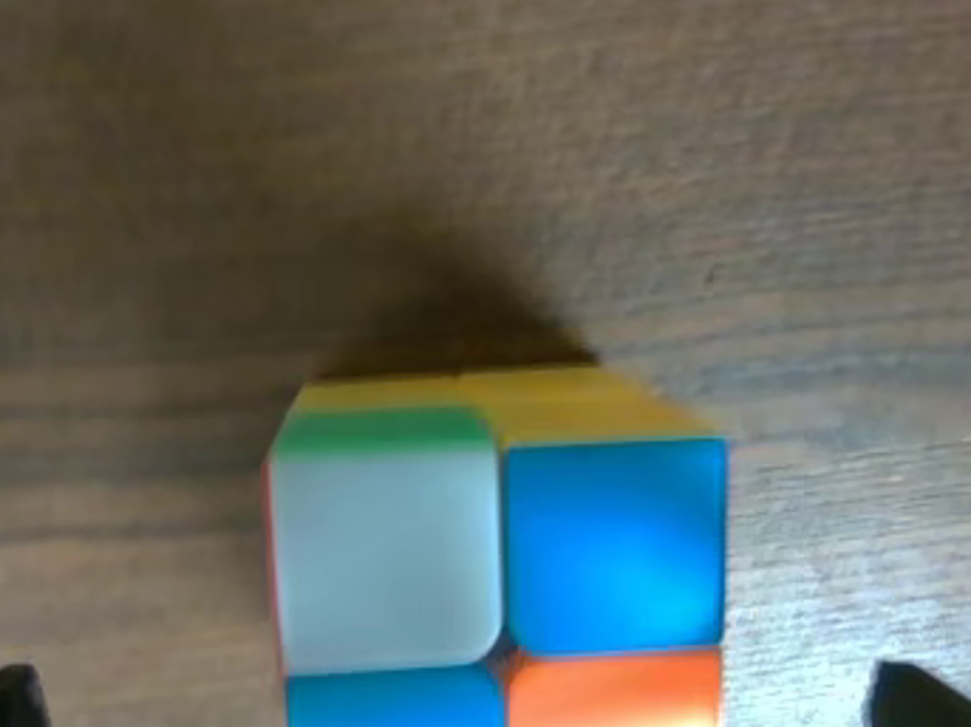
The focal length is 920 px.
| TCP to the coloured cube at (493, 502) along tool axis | 0.5 inches. |
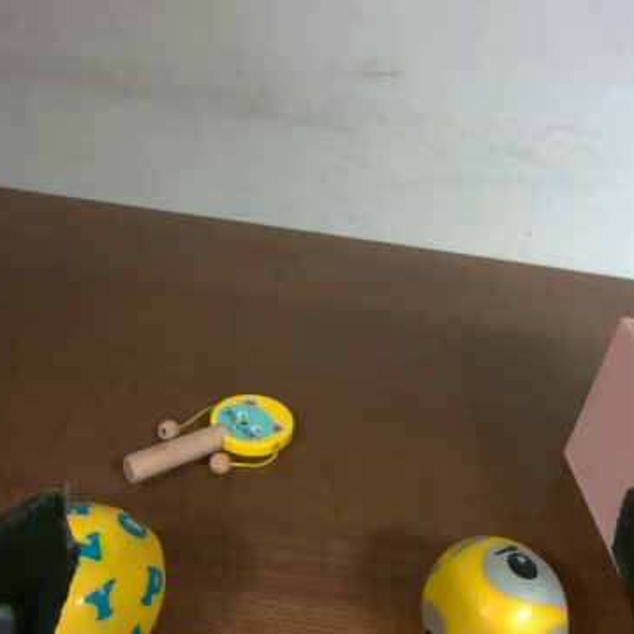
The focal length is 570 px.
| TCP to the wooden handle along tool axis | 6.7 inches. |
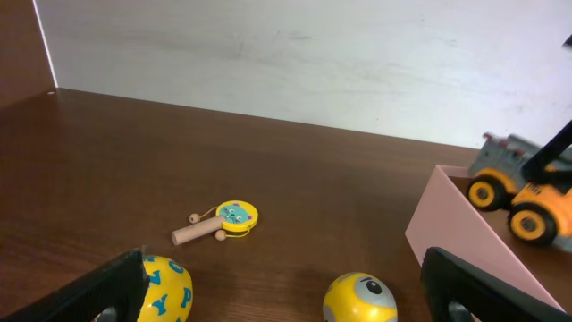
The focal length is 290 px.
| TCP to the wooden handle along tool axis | 6.8 inches. |
